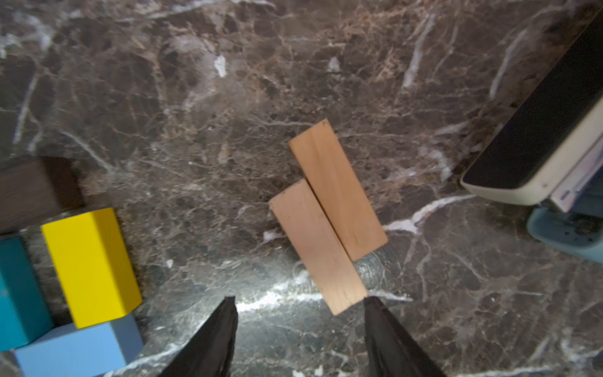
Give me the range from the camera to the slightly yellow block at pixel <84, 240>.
4.6 inches

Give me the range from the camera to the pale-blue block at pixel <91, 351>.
4.9 inches

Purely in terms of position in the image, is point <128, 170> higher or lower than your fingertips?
higher

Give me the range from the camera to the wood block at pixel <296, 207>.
4.7 inches

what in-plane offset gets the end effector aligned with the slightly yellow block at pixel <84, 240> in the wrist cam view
left by 4.7 inches and up by 0.5 inches

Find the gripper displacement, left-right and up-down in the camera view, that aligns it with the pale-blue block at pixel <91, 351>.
left by 4.9 inches and down by 1.9 inches

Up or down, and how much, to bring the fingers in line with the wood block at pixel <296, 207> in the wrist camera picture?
up by 1.0 inches

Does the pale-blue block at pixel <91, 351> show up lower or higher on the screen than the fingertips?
lower

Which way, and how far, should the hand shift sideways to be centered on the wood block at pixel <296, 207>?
left by 0.1 inches

